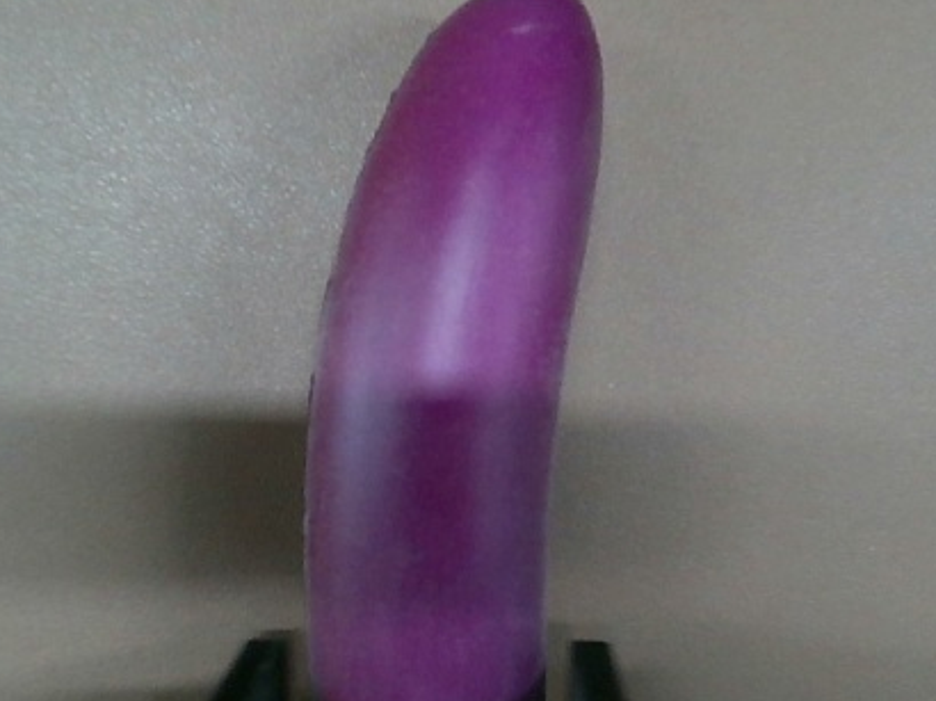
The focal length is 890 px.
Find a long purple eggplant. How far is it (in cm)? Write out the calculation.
Position in the image: (453, 288)
Opposite edges: (311, 425), (550, 444)
Size in pixels = √((550 − 311)² + (444 − 425)²) = 240 px
True size ≈ 3.6 cm
Depth = focal length × true size ÷ size in pixels = 890 × 3.6 ÷ 240 = 13.3 cm
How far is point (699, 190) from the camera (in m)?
0.176
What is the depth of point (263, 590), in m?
0.159
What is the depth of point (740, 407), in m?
0.179
